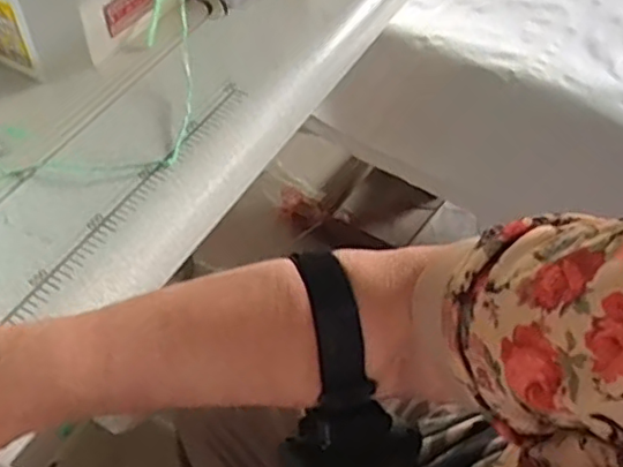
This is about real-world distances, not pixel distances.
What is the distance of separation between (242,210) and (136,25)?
2.234 ft

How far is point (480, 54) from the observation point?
2.413ft

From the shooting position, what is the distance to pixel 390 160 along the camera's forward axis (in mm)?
758

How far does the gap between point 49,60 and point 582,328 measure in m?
0.404

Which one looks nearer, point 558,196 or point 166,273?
point 166,273

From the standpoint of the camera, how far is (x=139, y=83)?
497 mm

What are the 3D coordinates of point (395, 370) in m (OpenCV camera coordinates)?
(0.039, 0.065, 0.329)

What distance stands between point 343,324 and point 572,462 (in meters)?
0.112

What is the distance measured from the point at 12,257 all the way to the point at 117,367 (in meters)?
0.154

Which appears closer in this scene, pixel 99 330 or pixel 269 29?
pixel 99 330

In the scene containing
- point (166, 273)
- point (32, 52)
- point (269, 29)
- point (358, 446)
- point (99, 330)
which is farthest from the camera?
point (269, 29)

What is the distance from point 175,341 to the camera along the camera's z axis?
307 mm

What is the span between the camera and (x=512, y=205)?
73.2 centimetres

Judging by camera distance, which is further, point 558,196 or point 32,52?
point 558,196

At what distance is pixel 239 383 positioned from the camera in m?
0.315

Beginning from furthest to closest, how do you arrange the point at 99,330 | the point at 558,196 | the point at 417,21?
the point at 417,21 → the point at 558,196 → the point at 99,330

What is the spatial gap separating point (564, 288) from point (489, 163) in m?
0.493

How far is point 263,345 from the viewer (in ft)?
1.027

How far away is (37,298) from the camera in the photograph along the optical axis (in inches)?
15.56

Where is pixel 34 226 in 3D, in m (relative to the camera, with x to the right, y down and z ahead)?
(-0.168, -0.004, 0.427)

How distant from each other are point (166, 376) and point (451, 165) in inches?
19.97

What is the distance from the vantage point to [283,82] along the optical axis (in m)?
0.515

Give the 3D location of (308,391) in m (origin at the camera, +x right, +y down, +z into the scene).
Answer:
(-0.001, 0.073, 0.321)
